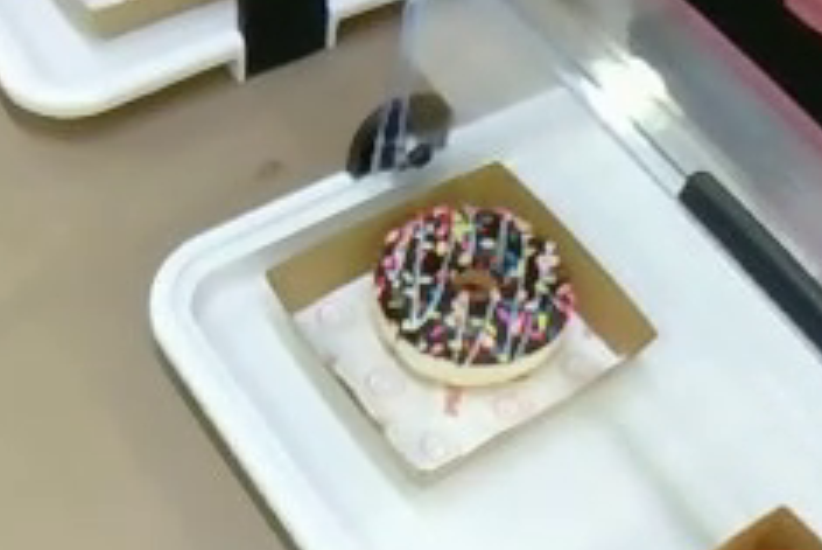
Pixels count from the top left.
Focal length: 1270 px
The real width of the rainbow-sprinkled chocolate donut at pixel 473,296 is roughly 93 millimetres.
